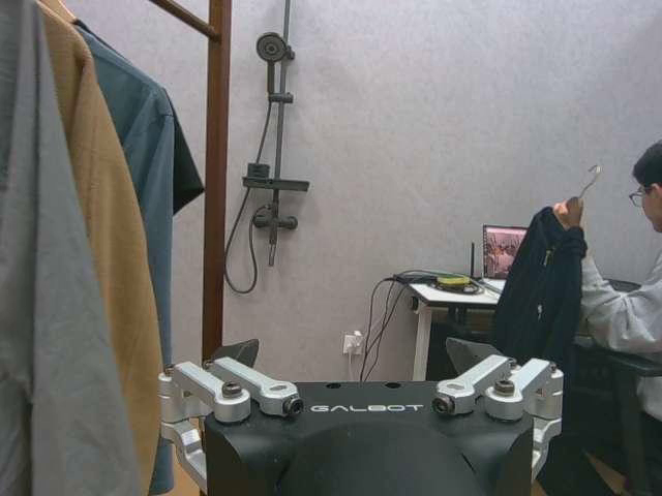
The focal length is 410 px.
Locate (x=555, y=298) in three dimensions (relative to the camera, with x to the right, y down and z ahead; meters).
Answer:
(0.585, 0.116, 1.067)

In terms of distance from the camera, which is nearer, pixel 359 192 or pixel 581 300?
pixel 581 300

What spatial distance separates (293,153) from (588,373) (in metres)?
1.358

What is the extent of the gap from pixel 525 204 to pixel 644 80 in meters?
0.774

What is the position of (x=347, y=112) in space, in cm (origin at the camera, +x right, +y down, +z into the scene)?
(6.3, -62.2, 178.6)

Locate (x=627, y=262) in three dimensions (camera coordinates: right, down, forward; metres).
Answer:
(1.422, 0.043, 1.956)

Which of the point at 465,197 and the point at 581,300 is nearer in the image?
the point at 581,300

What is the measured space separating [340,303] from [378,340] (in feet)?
0.810

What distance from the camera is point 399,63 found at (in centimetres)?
177.5

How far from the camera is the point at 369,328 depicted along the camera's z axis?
1.906 m

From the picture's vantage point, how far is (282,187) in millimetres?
1697

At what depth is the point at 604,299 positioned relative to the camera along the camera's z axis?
100.9 centimetres

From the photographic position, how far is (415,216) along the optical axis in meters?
1.864

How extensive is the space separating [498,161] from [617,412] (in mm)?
1173

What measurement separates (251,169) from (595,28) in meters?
1.650

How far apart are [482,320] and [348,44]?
127.2 centimetres

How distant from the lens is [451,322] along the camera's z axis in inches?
62.01

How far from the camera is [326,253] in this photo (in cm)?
185.7

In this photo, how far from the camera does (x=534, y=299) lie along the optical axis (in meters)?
1.135

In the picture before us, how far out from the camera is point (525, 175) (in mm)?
1874

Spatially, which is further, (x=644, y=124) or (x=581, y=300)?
(x=644, y=124)
